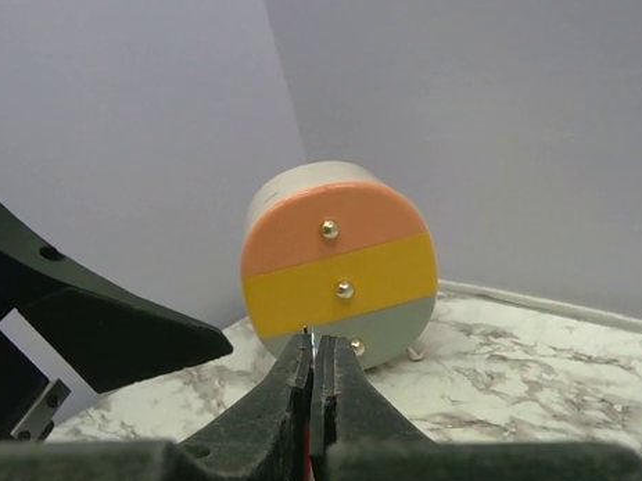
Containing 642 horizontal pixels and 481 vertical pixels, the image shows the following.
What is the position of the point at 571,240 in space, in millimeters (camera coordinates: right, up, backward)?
(334, 0, -713)

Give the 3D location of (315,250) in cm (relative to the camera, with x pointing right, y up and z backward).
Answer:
(-0.6, -1.2, -61.4)

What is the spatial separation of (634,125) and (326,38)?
1.593 feet

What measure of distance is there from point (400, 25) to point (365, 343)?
446 mm

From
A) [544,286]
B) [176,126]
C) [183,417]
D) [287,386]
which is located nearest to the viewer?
[287,386]

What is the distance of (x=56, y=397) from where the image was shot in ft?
0.773

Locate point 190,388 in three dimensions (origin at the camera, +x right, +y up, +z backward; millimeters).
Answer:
(-182, -208, -758)

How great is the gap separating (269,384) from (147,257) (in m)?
0.791

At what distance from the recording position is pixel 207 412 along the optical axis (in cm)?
69.9

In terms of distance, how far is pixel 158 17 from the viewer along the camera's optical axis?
83.2cm

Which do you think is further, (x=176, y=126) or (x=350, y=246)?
(x=176, y=126)

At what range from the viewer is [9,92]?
71.3 cm

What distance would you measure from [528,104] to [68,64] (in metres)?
0.605

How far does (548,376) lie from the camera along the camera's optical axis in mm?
607

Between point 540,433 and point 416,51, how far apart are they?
20.78 inches

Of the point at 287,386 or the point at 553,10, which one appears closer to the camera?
the point at 287,386

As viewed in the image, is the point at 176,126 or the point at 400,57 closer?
the point at 400,57

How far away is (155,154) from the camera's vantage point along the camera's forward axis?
2.780ft

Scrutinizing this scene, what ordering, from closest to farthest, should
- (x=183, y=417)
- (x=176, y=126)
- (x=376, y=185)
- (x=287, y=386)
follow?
(x=287, y=386), (x=376, y=185), (x=183, y=417), (x=176, y=126)

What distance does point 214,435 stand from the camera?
0.262 feet

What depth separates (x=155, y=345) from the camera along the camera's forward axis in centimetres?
21.8

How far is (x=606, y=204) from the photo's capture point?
2.164 ft

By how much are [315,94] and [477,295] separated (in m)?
0.439
